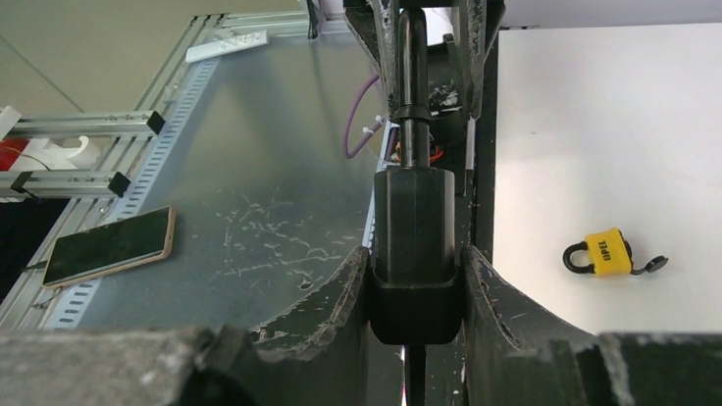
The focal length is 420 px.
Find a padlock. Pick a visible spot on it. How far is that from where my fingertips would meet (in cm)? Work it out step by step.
Where the fingertips would meet: at (417, 253), depth ≈ 14.9 cm
Padlock: at (607, 246), depth ≈ 43.7 cm
Ahead = object depth - fingertip depth = 43.7 - 14.9 = 28.8 cm
Right of the fingertips ≈ 19.6 cm
Down from the fingertips ≈ 2.8 cm
Total distance = √(ahead² + right² + down²) = √(28.8² + 19.6² + 2.8²) = 34.9 cm
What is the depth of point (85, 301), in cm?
51.4
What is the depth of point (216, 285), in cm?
50.1
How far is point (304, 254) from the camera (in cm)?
50.9
